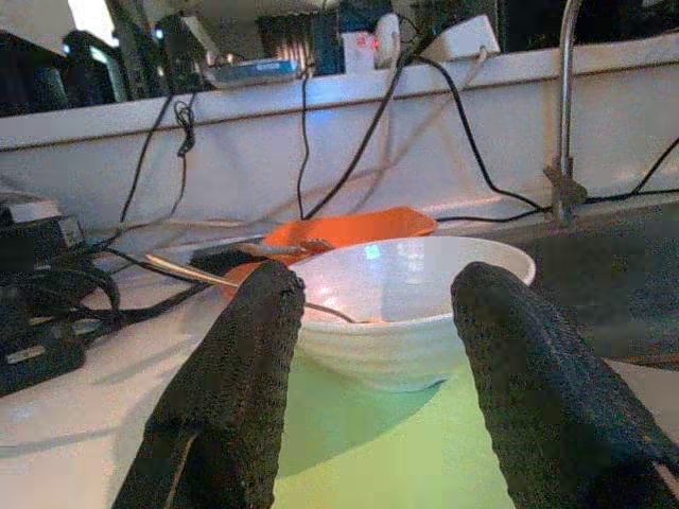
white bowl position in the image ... (408,306)
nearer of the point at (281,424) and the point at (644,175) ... the point at (281,424)
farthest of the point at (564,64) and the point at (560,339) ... the point at (564,64)
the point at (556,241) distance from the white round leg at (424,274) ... not visible
